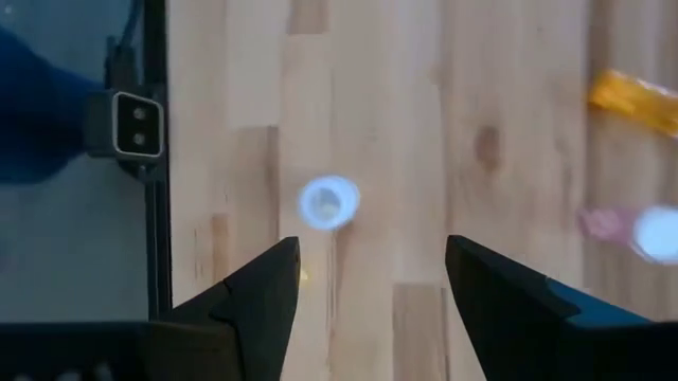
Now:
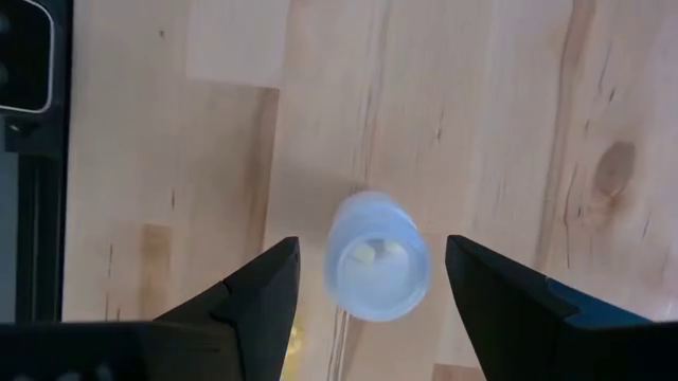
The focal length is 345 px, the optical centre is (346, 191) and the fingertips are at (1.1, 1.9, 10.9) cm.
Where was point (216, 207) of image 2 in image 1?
[250, 199]
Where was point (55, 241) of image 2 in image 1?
[165, 228]
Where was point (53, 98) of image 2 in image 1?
[162, 148]
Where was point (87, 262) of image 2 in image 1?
[183, 240]
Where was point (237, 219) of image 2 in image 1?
[263, 205]
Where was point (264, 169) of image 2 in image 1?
[274, 173]
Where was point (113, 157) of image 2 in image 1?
[193, 176]
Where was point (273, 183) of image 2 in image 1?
[281, 180]
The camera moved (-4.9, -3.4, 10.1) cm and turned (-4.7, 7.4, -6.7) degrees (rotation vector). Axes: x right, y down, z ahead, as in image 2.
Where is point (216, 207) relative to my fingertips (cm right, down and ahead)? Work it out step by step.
In image 1: (250, 199)
Lens distortion: small
Without the rotation = (250, 199) rotated by (4.7, -7.4, 6.7) degrees = (201, 156)
Shift in y = 156 - 207 = -51 px
Pixels from centre = 156 - 191 = -35 px
Depth = (focal length × move down - pixels from centre × move ahead) / shift = (345 × (-3.4) - (-35) × 10.1) / (-51) = (-1173 - (-353.5)) / (-51) = -819.5 / (-51) = 16.1 cm
Right of the camera = (x - centre x) × depth / focal length = (216 - 346) × 16.1 / 345 = -6.1 cm
Down from the camera = (y - centre y) × depth / focal length = (207 - 191) × 16.1 / 345 = 0.7 cm
From the fingertips = (right, down, depth) - fingertips = (-6.1, 0.7, 16.1) - (1.1, 1.9, 10.9) = (-7.2, -1.2, 5.2) cm
Would closing now pinch that exact spot? no
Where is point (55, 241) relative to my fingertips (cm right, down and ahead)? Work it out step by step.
In image 1: (165, 228)
Lens distortion: small
Without the rotation = (165, 228) rotated by (4.7, -7.4, 6.7) degrees = (103, 176)
Shift in y = 176 - 241 = -65 px
Pixels from centre = 176 - 191 = -15 px
Depth = (focal length × move down - pixels from centre × move ahead) / shift = (345 × (-3.4) - (-15) × 10.1) / (-65) = (-1173 - (-151.5)) / (-65) = -1021.5 / (-65) = 15.7 cm
Right of the camera ≈ -13.5 cm
Down from the camera ≈ 2.4 cm
From the fingertips = (right, down, depth) - fingertips = (-13.5, 2.4, 15.7) - (1.1, 1.9, 10.9) = (-14.6, 0.5, 4.8) cm
Would closing now pinch that exact spot? no
